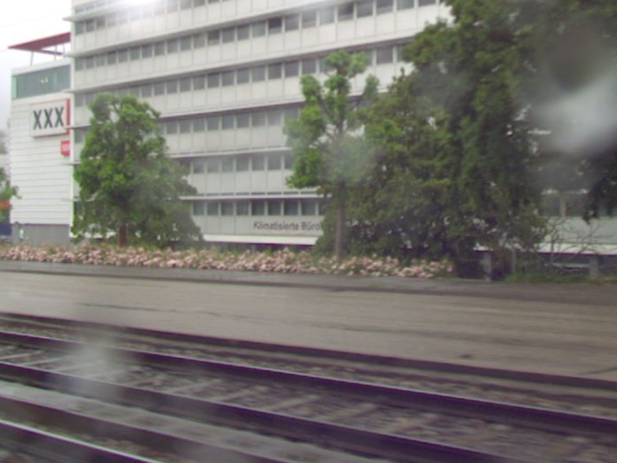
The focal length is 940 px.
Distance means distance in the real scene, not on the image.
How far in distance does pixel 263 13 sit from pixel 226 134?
10244 mm

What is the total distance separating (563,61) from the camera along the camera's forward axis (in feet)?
66.4

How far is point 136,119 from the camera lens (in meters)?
35.5

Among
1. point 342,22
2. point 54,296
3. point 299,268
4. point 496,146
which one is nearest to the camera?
point 54,296

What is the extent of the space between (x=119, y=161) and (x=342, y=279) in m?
13.3

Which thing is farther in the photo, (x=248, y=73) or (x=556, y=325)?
(x=248, y=73)

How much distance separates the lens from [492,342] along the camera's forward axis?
1147 cm

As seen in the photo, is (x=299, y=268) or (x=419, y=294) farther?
(x=299, y=268)

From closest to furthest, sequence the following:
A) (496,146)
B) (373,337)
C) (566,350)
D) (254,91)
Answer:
(566,350) < (373,337) < (496,146) < (254,91)

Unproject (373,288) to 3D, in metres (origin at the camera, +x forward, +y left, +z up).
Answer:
(22.31, -1.54, -1.31)

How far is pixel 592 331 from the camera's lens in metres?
12.8

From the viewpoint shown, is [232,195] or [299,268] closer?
[299,268]

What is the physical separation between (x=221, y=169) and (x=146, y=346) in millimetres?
64532

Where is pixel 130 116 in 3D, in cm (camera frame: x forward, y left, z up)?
(3532, 674, 421)

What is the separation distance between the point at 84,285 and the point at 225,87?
52.3m

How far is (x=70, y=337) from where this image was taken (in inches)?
505

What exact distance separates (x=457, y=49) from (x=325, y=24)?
1826 inches

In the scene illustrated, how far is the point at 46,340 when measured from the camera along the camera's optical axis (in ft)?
39.5

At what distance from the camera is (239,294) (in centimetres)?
2054

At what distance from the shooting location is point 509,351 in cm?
1064

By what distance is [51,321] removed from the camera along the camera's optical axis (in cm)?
1372

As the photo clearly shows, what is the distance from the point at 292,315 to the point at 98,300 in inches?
195

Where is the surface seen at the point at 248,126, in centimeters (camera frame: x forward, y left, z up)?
(7320, 467, 804)
